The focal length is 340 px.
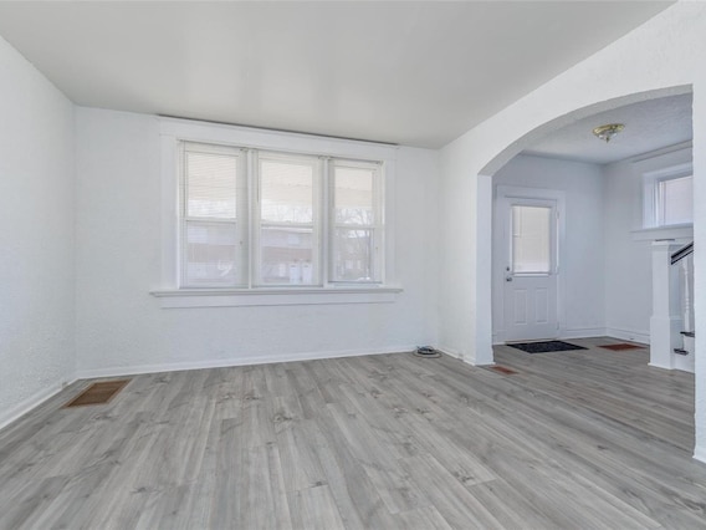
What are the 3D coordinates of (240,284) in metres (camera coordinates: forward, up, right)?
(4.00, -0.22, -1.27)

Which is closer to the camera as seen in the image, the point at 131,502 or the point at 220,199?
the point at 131,502

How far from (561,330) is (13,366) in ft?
20.5

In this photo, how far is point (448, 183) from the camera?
14.5 ft

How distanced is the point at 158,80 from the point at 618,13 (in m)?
3.41

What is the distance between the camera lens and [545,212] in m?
5.21

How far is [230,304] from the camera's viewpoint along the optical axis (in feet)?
12.8

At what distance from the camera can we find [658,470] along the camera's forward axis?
178cm

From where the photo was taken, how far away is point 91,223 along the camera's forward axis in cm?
353

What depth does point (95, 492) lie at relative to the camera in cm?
171

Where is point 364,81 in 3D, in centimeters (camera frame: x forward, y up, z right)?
(291, 155, 11)

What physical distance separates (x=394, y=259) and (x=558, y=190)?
9.70ft

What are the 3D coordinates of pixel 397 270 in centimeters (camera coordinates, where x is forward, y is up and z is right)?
(447, -7, 58)

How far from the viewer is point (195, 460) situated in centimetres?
197

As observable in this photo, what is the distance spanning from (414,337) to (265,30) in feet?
11.9

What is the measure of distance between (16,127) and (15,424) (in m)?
2.12

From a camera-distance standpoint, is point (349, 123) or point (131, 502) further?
point (349, 123)

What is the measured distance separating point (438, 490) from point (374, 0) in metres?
2.69

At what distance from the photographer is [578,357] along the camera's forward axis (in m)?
4.12

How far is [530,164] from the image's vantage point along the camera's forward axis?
510 cm

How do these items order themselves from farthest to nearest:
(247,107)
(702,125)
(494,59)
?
(247,107), (494,59), (702,125)

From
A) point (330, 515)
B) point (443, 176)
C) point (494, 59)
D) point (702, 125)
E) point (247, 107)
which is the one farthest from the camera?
point (443, 176)

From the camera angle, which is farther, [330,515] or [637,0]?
[637,0]
